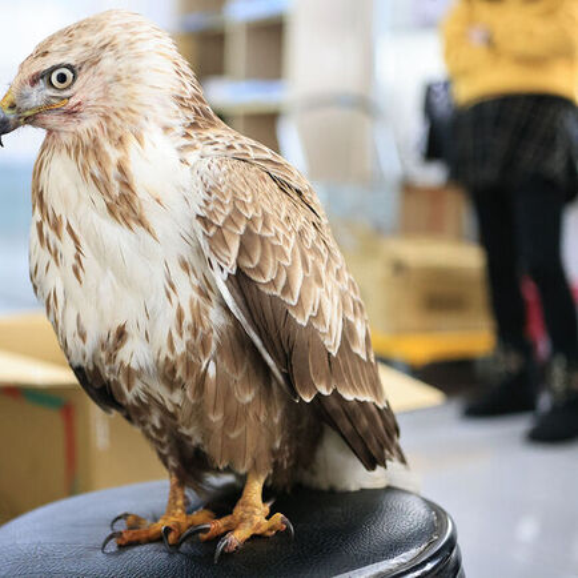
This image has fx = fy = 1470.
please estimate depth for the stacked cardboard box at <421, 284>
It's roughly 3508 mm from the lens.
